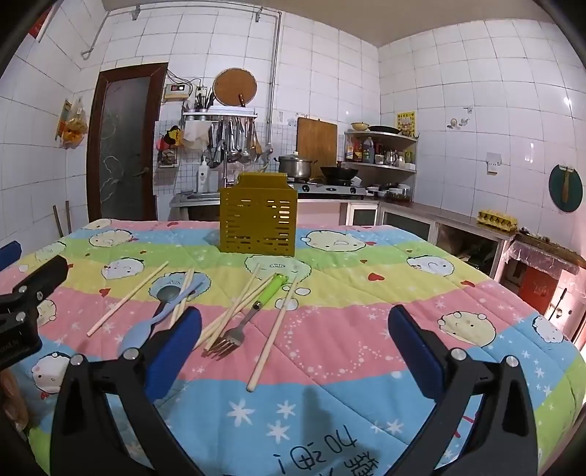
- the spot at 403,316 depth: 3.6 inches
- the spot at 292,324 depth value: 9.3 inches
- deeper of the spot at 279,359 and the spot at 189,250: The spot at 189,250
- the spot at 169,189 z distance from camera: 60.7 inches
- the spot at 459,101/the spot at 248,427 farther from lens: The spot at 459,101
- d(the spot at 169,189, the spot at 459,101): 102.2 inches
